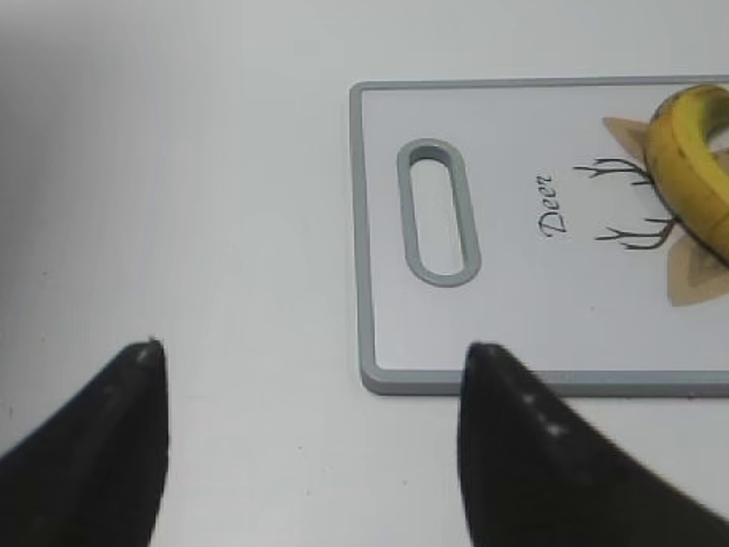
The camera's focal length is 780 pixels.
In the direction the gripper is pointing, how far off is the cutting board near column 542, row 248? around 29.5cm
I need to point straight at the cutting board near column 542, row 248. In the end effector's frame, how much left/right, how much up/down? 13.2cm right, then 10.7cm down
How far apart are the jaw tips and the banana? around 36.4cm
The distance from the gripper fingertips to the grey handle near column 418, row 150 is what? around 37.9cm
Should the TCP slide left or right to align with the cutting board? right
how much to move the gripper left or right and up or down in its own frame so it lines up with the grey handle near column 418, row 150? 7.1cm right, then 7.2cm down
